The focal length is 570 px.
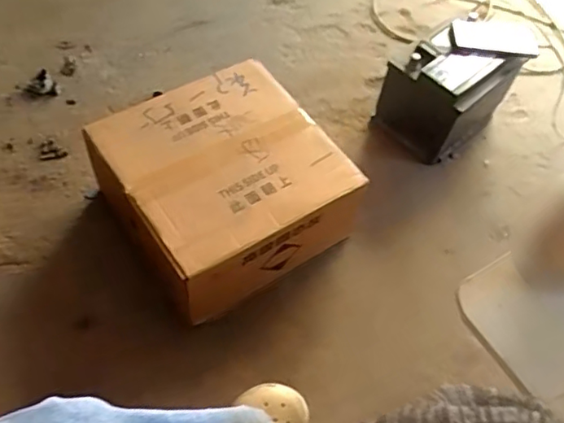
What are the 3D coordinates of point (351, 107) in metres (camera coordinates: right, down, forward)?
(0.142, -0.211, 1.160)

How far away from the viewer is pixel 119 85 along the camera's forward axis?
1158mm

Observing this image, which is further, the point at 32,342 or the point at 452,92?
the point at 452,92

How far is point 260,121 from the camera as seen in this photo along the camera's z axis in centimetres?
91.8

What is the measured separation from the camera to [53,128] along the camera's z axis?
110.3 cm

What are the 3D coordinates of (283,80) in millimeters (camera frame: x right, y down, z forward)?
(3, -273, 1184)

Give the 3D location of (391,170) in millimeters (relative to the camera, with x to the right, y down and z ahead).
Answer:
(211, -79, 1095)

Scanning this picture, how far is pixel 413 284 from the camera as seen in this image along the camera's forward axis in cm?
96.4

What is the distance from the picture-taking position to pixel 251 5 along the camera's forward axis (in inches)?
48.99

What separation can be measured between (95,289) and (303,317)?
328 mm

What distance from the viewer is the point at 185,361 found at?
0.89 meters

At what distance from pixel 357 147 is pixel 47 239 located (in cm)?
59.0

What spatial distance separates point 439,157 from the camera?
109.5 cm

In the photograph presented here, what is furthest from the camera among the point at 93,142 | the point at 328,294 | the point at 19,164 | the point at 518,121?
the point at 518,121

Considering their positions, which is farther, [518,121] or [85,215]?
[518,121]

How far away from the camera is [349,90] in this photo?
1.17 m

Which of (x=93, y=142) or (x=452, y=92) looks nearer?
(x=93, y=142)

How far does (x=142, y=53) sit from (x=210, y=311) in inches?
21.91

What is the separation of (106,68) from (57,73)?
5.60 inches

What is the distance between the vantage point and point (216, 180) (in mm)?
849

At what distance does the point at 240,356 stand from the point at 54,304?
12.07 inches

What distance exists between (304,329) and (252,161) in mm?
277

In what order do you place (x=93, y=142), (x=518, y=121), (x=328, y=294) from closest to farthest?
(x=93, y=142), (x=328, y=294), (x=518, y=121)
